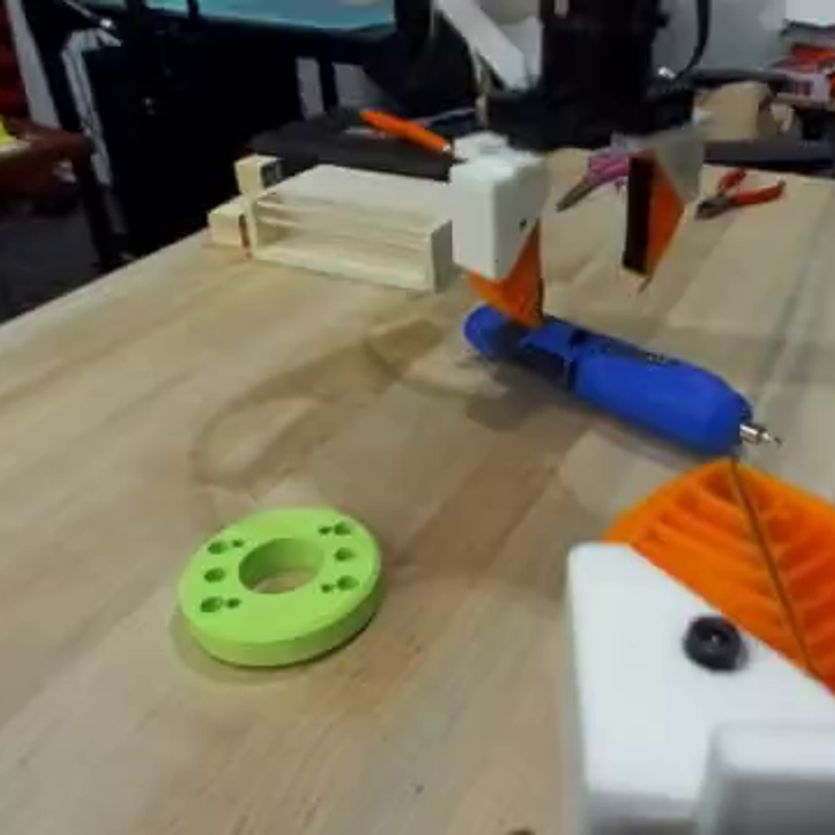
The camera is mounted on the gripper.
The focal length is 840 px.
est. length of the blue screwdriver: 8 in
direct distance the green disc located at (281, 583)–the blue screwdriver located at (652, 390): 9 in
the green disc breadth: 3 in
